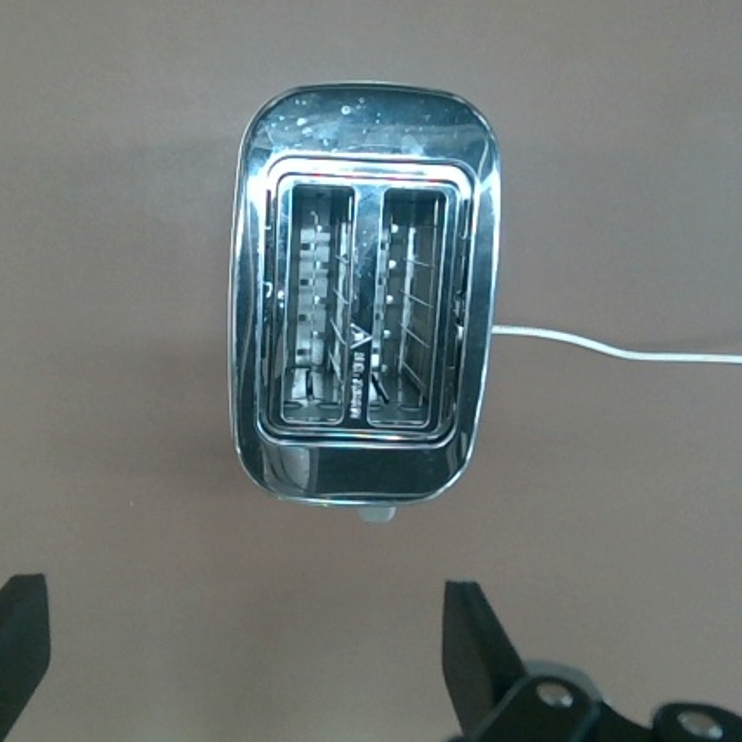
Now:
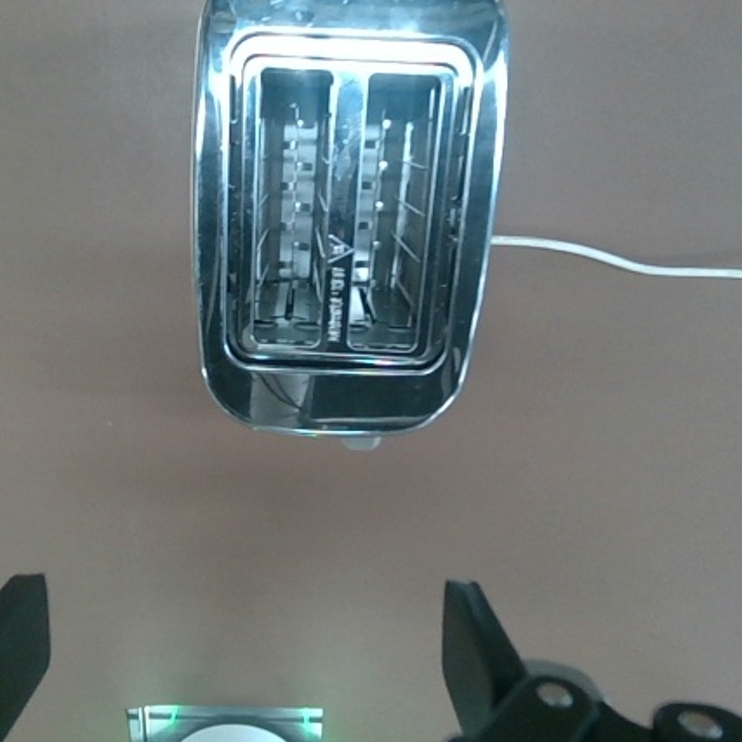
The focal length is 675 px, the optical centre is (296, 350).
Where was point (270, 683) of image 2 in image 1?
out of view
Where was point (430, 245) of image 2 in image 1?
[439, 333]
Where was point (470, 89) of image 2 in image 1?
[469, 201]
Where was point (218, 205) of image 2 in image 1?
[253, 299]
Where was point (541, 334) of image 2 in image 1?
[536, 415]
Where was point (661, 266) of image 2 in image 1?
[641, 352]
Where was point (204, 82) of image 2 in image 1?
[243, 195]
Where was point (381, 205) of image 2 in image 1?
[391, 299]
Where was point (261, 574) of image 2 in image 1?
[275, 654]
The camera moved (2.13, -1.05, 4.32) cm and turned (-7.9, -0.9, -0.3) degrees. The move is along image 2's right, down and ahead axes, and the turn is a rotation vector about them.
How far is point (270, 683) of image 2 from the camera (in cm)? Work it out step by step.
Match in image 1: out of view, so can't triangulate
Estimated depth ≈ 65.6 cm
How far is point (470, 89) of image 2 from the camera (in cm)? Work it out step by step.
Match in image 1: (469, 201)
Lens distortion: small
Without the rotation = (469, 201) rotated by (7.9, 0.9, 0.3) degrees = (489, 100)
Disparity in x = 489 - 470 = 19 px
Pixels from centre = 489 - 296 = 193 px
Depth = (focal length * move right - pixels from centre * move ahead) / disparity = (675 * 2.13 - 193 * 4.32) / 19 = (1437.75 - 833.76) / 19 = 603.99 / 19 = 31.8 cm
